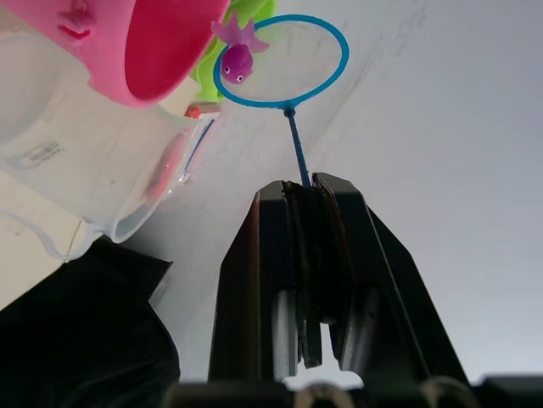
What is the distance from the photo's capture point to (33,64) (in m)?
0.181

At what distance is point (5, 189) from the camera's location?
0.766 ft

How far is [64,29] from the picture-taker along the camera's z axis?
115mm

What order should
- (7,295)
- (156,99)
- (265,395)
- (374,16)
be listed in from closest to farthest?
(265,395) < (156,99) < (7,295) < (374,16)

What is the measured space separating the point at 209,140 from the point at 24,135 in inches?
21.00

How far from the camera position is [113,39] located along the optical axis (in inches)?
4.65

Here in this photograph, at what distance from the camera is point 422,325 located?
6.6 cm

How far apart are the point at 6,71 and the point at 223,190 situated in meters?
0.611

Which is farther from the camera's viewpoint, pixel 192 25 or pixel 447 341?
pixel 192 25

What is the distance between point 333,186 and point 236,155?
683 millimetres

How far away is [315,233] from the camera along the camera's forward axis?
0.232 ft

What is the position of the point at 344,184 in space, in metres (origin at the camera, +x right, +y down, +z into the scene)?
(0.017, -0.004, 0.079)

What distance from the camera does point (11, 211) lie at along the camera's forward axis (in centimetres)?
25.1

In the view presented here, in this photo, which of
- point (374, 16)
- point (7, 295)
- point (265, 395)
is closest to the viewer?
point (265, 395)

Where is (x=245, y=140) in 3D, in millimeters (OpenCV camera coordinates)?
(-57, -131, 731)

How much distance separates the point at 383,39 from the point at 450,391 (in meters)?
0.667

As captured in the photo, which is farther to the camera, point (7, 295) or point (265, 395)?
point (7, 295)

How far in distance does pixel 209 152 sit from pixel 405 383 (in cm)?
71.5

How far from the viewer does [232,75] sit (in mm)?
181

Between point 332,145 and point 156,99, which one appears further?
point 332,145

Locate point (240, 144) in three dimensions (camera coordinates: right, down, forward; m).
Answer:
(-0.068, -0.122, 0.734)

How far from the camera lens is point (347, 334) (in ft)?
0.213

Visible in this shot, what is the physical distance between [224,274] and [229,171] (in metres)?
0.704
